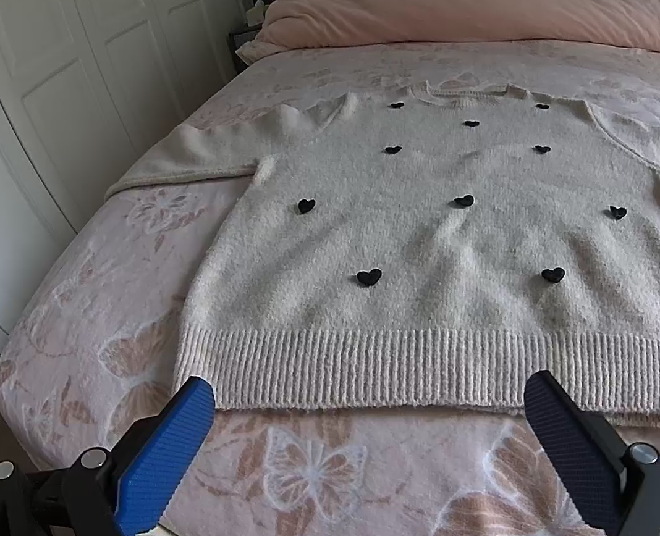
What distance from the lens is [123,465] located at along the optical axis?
6.7cm

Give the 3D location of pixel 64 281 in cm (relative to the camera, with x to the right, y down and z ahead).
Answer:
(-34.3, 1.7, 40.4)

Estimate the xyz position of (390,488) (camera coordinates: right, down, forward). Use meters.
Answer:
(0.033, 0.131, 0.197)

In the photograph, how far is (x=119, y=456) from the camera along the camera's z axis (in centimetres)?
7.0

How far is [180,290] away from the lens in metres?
0.349

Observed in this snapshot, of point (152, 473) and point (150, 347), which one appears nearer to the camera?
point (152, 473)

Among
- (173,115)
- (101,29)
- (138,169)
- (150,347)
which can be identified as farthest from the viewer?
(173,115)

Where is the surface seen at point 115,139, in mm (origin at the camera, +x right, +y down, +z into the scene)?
(-758, -442, 1130)

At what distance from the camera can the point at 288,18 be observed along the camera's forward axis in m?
0.889

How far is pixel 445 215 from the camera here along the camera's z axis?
33.7 centimetres

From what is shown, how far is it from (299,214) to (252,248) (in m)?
0.060

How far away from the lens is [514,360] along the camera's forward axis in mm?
228

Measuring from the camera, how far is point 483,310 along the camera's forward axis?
25.9 cm

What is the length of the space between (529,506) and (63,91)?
1.350 m

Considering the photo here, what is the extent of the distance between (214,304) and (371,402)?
161 millimetres

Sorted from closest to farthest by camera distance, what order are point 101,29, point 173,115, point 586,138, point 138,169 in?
point 586,138 < point 138,169 < point 101,29 < point 173,115

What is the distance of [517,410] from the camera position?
0.207 metres

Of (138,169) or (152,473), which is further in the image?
(138,169)

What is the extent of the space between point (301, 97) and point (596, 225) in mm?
538

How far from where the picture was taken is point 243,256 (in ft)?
1.168

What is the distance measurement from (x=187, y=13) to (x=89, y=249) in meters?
1.436

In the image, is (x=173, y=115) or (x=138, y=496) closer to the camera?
(x=138, y=496)

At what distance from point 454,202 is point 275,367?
0.225 meters
